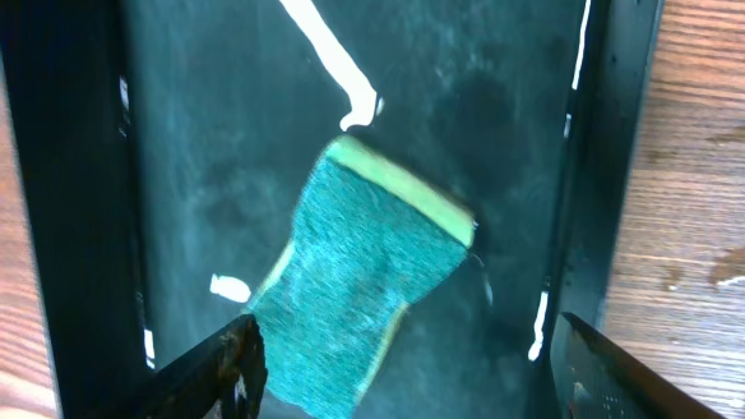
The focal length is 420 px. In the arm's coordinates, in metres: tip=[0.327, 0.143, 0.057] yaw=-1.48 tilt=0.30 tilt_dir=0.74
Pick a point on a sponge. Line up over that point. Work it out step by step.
Sponge: pixel (378, 245)
Going straight down, the gripper lands at: (429, 267)
Error right in the image ≈ -0.017 m
Error up in the image ≈ 0.007 m
Image right, in the arm's axes = (cos(yaw), sin(yaw)) = (cos(-1.48), sin(-1.48)) = (0.091, -0.996)
Image up, in the arm's axes = (-sin(yaw), cos(yaw)) = (0.996, 0.091)
Move = error right × image right + error up × image up = -0.017 × (0.091, -0.996) + 0.007 × (0.996, 0.091) = (0.005, 0.018) m
Goal = tip + move = (0.327, 0.143) + (0.005, 0.018) = (0.332, 0.161) m
Length of the move = √(0.005² + 0.018²) = 0.019 m
Lined up to begin with (within 0.02 m)? 0.019 < 0.02, so yes
